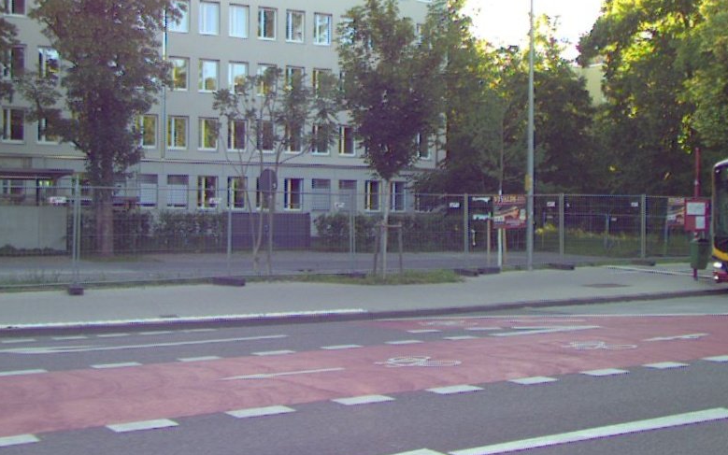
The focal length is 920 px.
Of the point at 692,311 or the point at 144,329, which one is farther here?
the point at 692,311

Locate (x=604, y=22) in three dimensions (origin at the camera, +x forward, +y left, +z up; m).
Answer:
(49.21, -12.35, 10.23)

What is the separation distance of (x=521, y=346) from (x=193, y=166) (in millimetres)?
42541

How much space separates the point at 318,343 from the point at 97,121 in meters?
27.0

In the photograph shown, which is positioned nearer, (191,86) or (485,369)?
(485,369)

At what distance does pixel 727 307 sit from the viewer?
52.4 ft

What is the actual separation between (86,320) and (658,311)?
8920 millimetres

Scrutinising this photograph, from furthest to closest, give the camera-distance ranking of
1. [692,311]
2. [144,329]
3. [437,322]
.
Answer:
[692,311], [437,322], [144,329]

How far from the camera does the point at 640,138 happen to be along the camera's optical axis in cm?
5163

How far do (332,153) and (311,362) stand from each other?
4700 cm

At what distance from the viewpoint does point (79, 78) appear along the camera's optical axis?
109 ft

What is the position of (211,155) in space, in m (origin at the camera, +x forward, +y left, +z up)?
(52.00, 8.78, 3.96)

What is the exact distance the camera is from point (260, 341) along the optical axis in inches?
441

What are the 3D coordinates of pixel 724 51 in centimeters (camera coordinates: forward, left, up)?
(3828, -1424, 676)

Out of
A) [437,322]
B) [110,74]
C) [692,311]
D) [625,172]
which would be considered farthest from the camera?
[625,172]

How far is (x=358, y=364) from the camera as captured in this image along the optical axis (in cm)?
921

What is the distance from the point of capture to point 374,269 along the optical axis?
70.0ft

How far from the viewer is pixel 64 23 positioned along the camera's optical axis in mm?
34122

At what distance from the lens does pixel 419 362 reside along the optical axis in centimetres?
935

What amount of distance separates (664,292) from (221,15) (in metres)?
38.0

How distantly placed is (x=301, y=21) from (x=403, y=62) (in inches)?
1382

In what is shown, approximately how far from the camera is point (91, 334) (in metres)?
12.0

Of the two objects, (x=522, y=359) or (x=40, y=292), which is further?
(x=40, y=292)
